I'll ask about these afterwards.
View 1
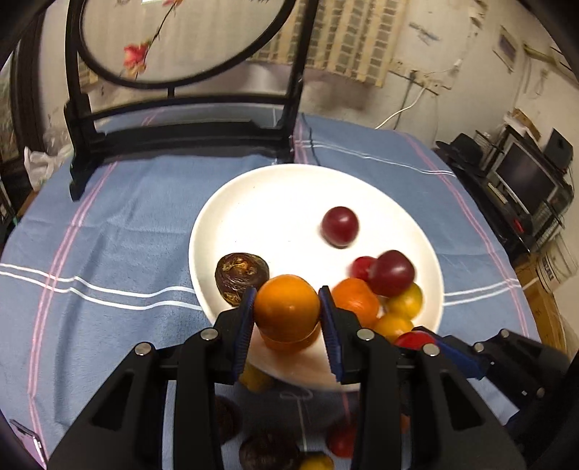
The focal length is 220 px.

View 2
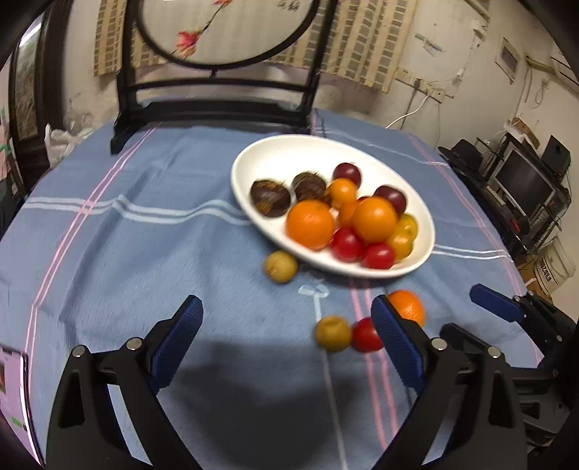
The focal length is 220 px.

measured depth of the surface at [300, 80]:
33 inches
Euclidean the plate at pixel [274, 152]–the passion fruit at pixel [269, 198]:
5 inches
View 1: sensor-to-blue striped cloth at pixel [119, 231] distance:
8 inches
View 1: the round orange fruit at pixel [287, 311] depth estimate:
4 inches
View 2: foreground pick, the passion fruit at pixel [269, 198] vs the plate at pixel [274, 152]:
The passion fruit
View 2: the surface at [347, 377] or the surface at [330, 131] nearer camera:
The surface at [347, 377]
